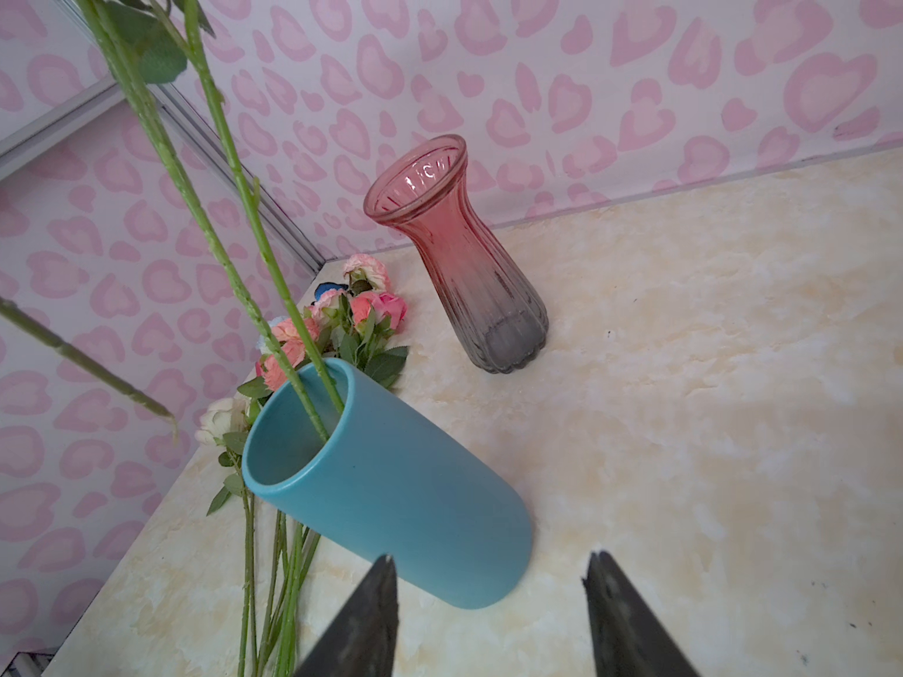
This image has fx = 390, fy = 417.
Input: Gripper needs to go left or right to reach the blue vase near (381,485)?
Output: left
Input: After a 40 millimeters push forward along its pointing axis, is the end effector still shy of the blue vase near (381,485)? (Y/N)
Output: Y
